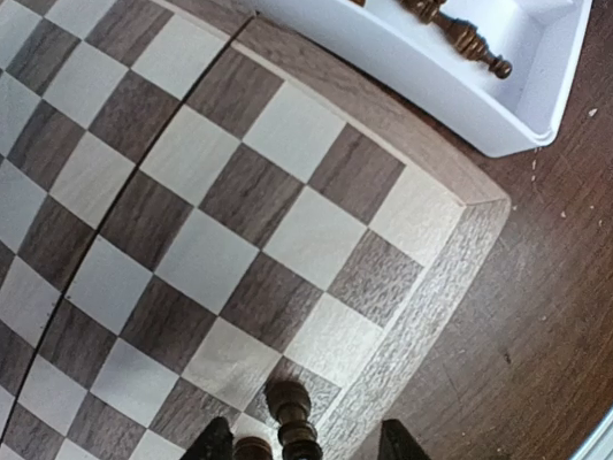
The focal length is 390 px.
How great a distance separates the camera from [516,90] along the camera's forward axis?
185 mm

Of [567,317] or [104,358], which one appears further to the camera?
[567,317]

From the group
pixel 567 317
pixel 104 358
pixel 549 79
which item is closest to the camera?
pixel 104 358

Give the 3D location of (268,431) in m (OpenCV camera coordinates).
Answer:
(-0.016, 0.085, 0.148)

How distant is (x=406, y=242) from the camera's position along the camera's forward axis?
0.155 metres

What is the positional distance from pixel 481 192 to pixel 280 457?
146 millimetres

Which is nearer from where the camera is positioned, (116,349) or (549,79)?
(116,349)

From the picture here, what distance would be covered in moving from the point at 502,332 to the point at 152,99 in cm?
20.6

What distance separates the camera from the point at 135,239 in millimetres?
140

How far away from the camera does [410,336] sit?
156 millimetres

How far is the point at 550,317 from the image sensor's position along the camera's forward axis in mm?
194

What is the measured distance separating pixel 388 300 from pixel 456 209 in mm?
49

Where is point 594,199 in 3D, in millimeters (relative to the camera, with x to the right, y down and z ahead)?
(181, -20, 198)

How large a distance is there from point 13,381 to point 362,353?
0.521 ft

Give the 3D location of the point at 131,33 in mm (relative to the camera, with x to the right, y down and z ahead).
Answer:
(-74, -83, 139)

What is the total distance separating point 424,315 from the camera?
157 millimetres

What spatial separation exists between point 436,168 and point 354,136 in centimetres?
3.8

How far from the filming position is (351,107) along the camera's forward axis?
0.496 ft

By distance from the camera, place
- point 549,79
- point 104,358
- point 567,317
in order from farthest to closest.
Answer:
point 567,317, point 549,79, point 104,358

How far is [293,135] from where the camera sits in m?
0.148

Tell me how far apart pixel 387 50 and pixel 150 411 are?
0.594 ft

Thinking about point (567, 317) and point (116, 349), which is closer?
point (116, 349)

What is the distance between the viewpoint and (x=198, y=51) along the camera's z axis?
14.3 cm
